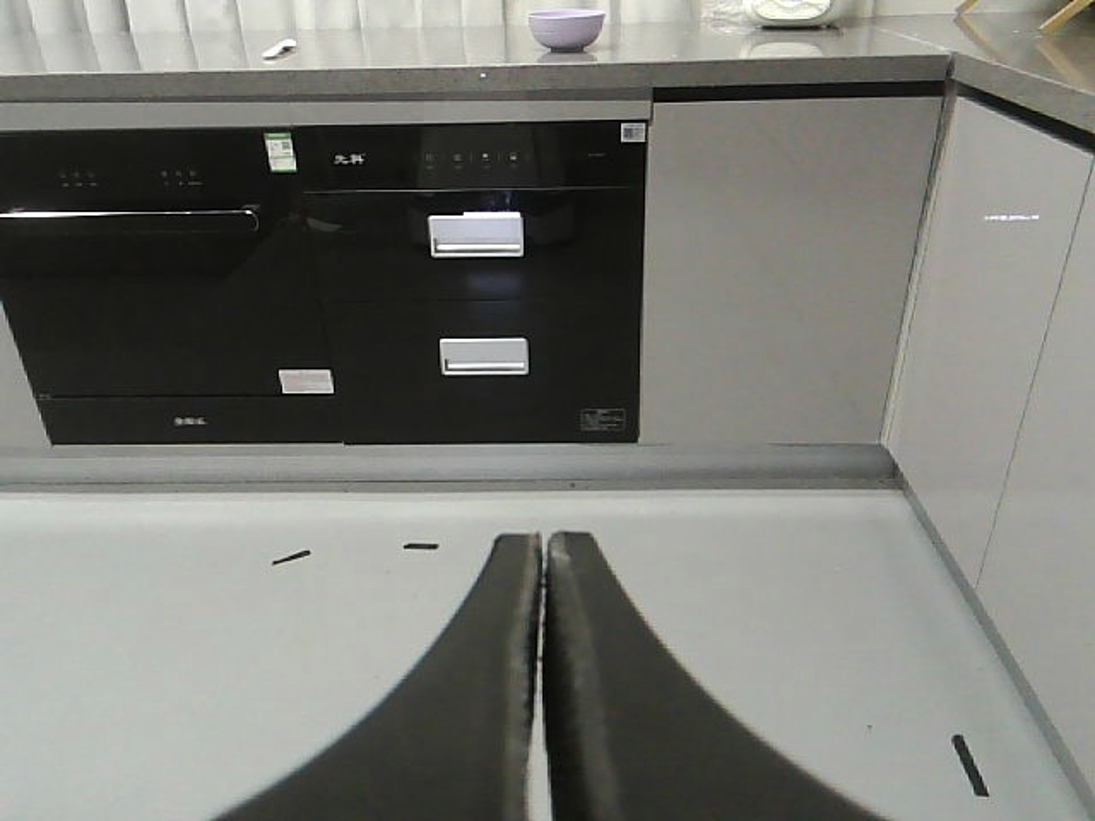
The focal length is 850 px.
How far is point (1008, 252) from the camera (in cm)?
114.0
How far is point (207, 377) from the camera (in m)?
1.639
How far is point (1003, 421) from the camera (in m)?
1.162
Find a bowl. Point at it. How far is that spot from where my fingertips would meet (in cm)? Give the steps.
Where the fingertips would meet: pixel (544, 598), depth ≈ 12.0 cm
Bowl: pixel (565, 29), depth ≈ 140.4 cm
Ahead = object depth − fingertip depth = 140.4 − 12.0 = 128.4 cm
Right of the fingertips ≈ 3.5 cm
Down from the fingertips ≈ -61.6 cm
Total distance = √(ahead² + right² + down²) = √(128.4² + 3.5² + (-61.6)²) = 142.5 cm
